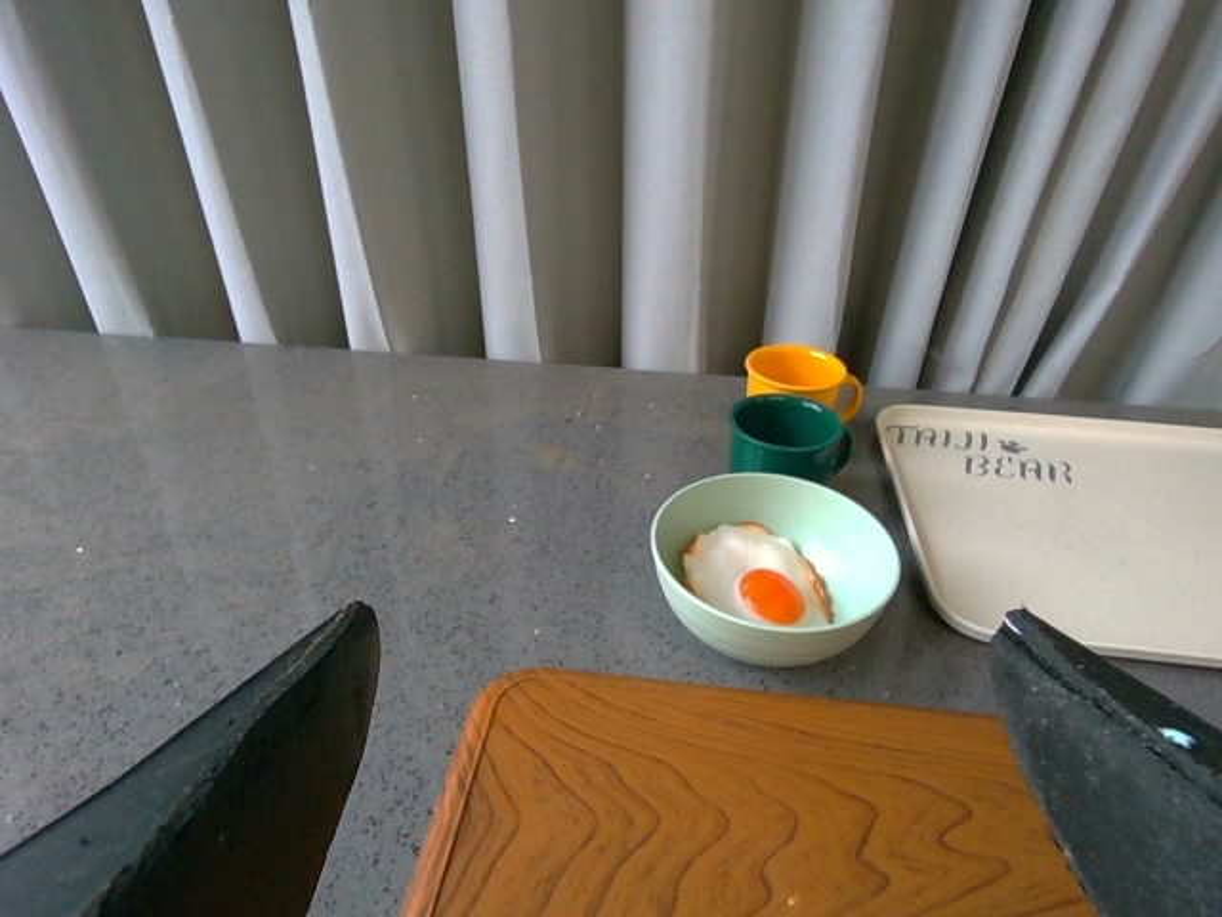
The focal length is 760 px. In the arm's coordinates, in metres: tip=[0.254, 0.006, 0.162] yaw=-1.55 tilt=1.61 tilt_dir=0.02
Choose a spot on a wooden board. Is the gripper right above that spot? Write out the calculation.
Wooden board: pixel (764, 803)
Going straight down, the gripper lands: below the image
Offset right in the image ≈ 0.064 m
Offset up in the image ≈ 0.139 m
Image right, in the arm's axes = (cos(yaw), sin(yaw)) = (cos(-1.55), sin(-1.55)) = (0.021, -1.000)
Image up, in the arm's axes = (-sin(yaw), cos(yaw)) = (1.000, 0.021)
Move = offset right × image right + offset up × image up = 0.064 × (0.021, -1.000) + 0.139 × (1.000, 0.021) = (0.140, -0.061) m
Goal = tip + move = (0.254, 0.006) + (0.140, -0.061) = (0.394, -0.055) m
Distance to move = √(0.140² + (-0.061)²) = 0.153 m
Lined up (within 0.02 m)? 0.153 ≥ 0.02, so no
